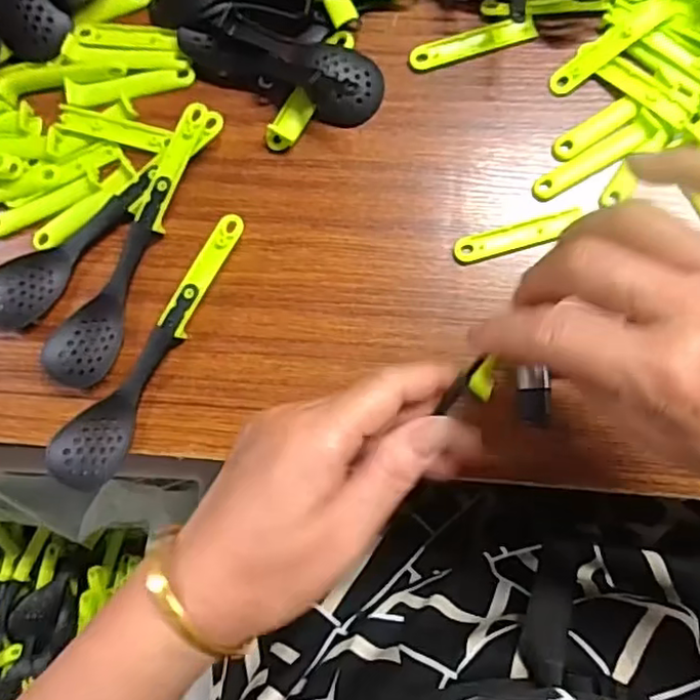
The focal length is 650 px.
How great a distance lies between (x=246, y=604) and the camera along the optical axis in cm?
24.8

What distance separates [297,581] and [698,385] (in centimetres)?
16.2

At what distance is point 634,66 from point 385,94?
0.145 metres

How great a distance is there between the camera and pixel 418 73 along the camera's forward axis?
0.389 meters

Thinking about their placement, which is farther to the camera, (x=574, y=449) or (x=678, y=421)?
(x=574, y=449)

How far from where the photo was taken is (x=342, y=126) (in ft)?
1.278

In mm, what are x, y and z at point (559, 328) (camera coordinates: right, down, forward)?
(78, -8, 237)

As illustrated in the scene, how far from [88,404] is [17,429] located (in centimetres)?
4.7

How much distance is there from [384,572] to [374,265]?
0.773 ft

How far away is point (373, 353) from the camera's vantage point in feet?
1.227

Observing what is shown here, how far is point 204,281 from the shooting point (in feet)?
1.231

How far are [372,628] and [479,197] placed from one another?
282mm

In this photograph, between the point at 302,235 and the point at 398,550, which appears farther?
the point at 398,550

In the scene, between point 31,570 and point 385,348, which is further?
point 31,570

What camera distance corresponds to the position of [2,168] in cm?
38.5

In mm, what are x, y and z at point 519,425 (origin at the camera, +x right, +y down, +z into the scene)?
(93, 42, 354)

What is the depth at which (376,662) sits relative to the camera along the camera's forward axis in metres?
0.388

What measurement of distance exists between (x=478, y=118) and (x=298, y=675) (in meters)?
0.383

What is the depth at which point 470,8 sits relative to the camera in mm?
389

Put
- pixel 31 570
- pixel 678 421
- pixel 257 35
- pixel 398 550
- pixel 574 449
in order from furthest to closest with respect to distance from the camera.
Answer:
pixel 31 570 > pixel 398 550 > pixel 257 35 > pixel 574 449 > pixel 678 421

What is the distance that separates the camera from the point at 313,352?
1.235 ft

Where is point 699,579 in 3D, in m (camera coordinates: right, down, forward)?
(0.234, 0.154, 0.426)

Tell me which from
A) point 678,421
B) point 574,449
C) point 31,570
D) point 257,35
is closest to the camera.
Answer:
point 678,421
